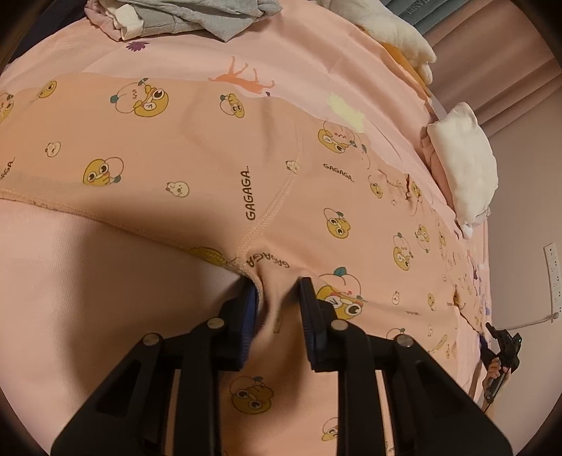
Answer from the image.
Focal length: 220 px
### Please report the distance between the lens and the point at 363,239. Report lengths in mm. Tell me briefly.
Looks like 164 mm.

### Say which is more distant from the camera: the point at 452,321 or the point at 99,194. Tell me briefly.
Farther: the point at 452,321

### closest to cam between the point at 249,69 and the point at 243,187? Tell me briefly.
Going with the point at 243,187.

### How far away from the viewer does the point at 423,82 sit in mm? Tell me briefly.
369 mm.

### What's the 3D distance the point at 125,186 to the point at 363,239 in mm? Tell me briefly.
I get 166 mm.

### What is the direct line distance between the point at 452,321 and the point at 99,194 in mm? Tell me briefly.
Best guess: 397 mm.

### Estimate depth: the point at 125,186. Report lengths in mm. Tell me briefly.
It's 88 mm away.

